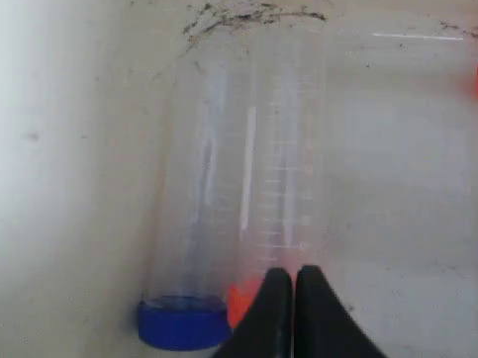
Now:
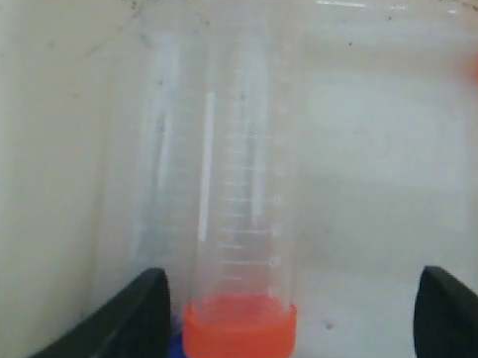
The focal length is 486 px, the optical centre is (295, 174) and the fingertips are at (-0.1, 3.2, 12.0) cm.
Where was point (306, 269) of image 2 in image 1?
[331, 258]
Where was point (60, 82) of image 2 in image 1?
[134, 100]
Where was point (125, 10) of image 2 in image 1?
[183, 42]
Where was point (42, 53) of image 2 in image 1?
[123, 77]
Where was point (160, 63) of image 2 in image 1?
[210, 86]
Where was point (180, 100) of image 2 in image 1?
[226, 115]
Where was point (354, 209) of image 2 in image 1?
[371, 205]
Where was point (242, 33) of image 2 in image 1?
[277, 59]
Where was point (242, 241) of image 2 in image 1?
[277, 230]
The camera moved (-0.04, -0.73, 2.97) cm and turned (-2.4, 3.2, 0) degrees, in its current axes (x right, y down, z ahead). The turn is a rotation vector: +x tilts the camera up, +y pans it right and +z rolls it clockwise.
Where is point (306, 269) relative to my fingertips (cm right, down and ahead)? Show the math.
In image 1: (331, 258)
Lens distortion: small
With the camera's turn undone = (331, 258) rotated by (2.4, -3.2, 0) degrees = (304, 237)
Disparity in y = 237 - 269 = -32 px
Pixels from centre = 237 - 174 = 63 px
Depth = (focal length * move down - pixels from centre * move ahead) / disparity = (486 * (-0.73) - 63 * 2.97) / (-32) = (-354.78 - 187.11) / (-32) = -541.89 / (-32) = 16.9 cm
Right of the camera = (x - centre x) * depth / focal length = (306 - 295) * 16.9 / 486 = 0.4 cm
Down from the camera = (y - centre y) * depth / focal length = (269 - 174) * 16.9 / 486 = 3.3 cm
Offset = (right, down, depth) - fingertips = (0.4, 3.3, 16.9) - (-0.1, 3.2, 12.0) = (0.5, 0.1, 4.9) cm
Would closing now pinch that exact spot? no
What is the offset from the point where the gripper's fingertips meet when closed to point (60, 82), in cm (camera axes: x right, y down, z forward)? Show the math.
In image 1: (134, 100)
Lens distortion: small
With the camera's turn undone = (134, 100) rotated by (2.4, -3.2, 0) degrees = (102, 77)
Disparity in x = 102 - 60 = 42 px
Pixels from centre = 102 - 295 = -193 px
Depth = (focal length * move right - pixels from centre * move ahead) / disparity = (486 * (-0.04) - (-193) * 2.97) / 42 = (-19.44 - (-573.21)) / 42 = 553.77 / 42 = 13.2 cm
Right of the camera = (x - centre x) * depth / focal length = (60 - 295) * 13.2 / 486 = -6.4 cm
Down from the camera = (y - centre y) * depth / focal length = (82 - 174) * 13.2 / 486 = -2.5 cm
Offset = (right, down, depth) - fingertips = (-6.4, -2.5, 13.2) - (-0.1, 3.2, 12.0) = (-6.3, -5.7, 1.2) cm
Would closing now pinch that exact spot? no
